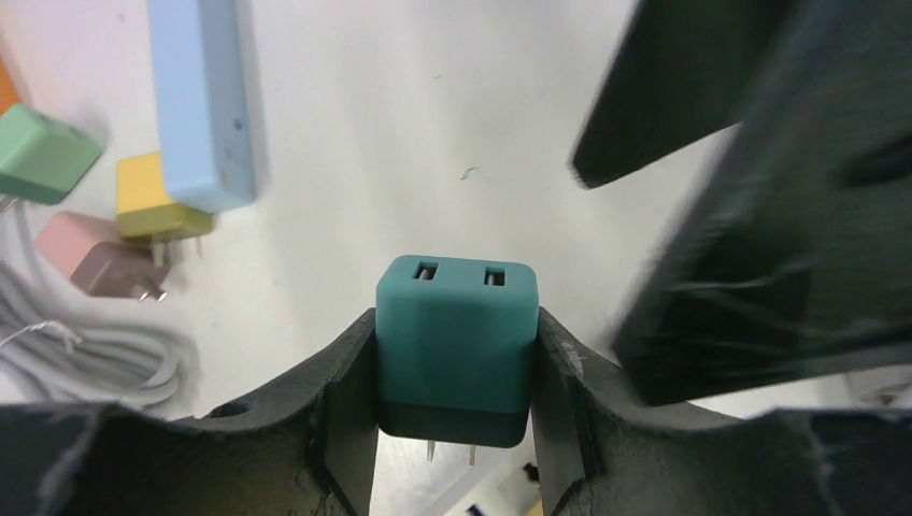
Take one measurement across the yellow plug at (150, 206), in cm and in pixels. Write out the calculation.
Actual size ≈ 4.9 cm
Edges: (117, 166), (178, 240)
Apparent size = sqrt((178 - 117)^2 + (240 - 166)^2) = 96 px
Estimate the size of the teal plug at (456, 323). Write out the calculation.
Actual size ≈ 4.7 cm
Edges: (451, 441), (459, 259)
Apparent size = sqrt((459 - 451)^2 + (441 - 259)^2) = 182 px
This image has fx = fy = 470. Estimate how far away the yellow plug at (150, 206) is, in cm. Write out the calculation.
Distance from the camera = focal length * actual size / apparent size = 470 * 4.9 / 96 = 24.0 cm
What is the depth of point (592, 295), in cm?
24.3
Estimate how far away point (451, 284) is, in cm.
11.2
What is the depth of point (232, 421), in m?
0.064
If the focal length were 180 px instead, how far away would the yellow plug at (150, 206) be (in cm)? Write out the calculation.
Distance from the camera = focal length * actual size / apparent size = 180 * 4.9 / 96 = 9.2 cm
